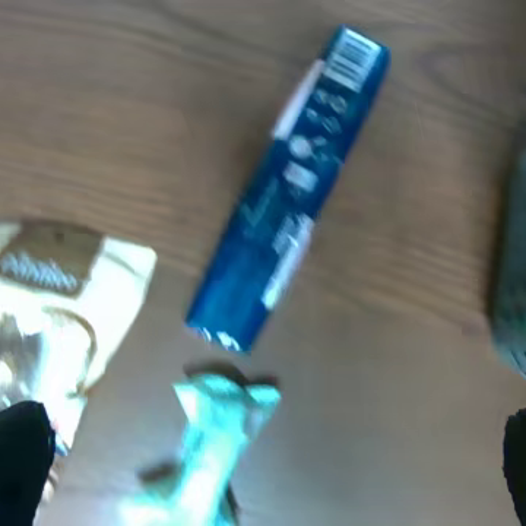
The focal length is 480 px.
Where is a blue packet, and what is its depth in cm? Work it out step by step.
Location: (266, 238)
Endpoints: (216, 342), (362, 36)
Size in the image = sqrt((362 - 216)^2 + (342 - 36)^2) = 339 px
Physical size: about 26.3 cm
Distance from the camera = focal length * physical size / size in the image = 480 * 26.3 / 339 = 37.2 cm
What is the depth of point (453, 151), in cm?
44.7
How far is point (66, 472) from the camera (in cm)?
37.5
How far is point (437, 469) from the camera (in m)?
0.397
